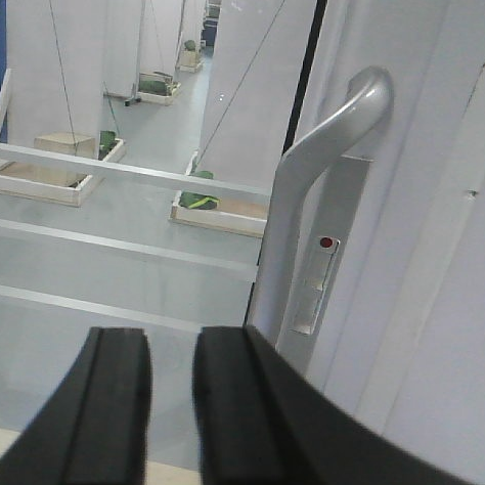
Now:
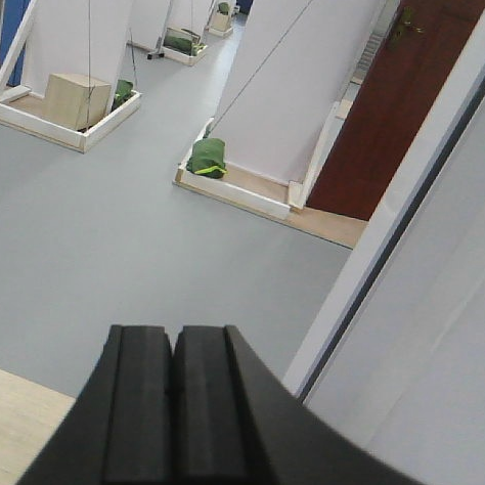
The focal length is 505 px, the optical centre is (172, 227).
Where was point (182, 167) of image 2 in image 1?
[175, 204]
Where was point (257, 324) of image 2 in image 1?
hidden
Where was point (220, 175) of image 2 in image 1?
[213, 205]
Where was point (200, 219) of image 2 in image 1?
[201, 251]
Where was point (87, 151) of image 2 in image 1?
[82, 205]
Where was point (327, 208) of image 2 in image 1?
hidden
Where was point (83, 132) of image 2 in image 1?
[75, 187]
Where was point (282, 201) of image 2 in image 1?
hidden
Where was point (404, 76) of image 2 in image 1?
hidden
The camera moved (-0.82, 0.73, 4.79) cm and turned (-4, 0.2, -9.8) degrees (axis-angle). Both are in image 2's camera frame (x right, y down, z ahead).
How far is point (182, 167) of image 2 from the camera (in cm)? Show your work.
Same point in image 1: (175, 204)
Lens distortion: small
Corrected for the turn = (175, 204) rotated by (4, -0.2, 9.8) degrees = (180, 169)
Disparity in x = 180 - 182 = -2 px, too small to triangulate
Depth: about 257.9 cm
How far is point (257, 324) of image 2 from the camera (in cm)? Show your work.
Same point in image 1: hidden, so can't triangulate
Depth: about 179.7 cm
